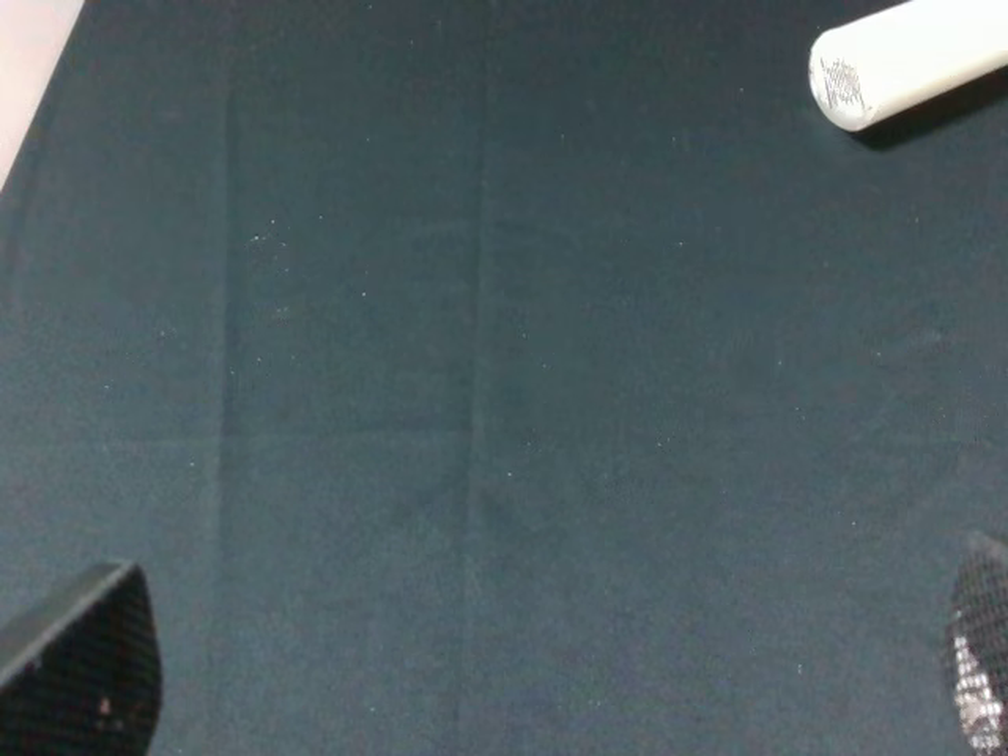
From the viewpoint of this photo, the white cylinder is 46cm away.
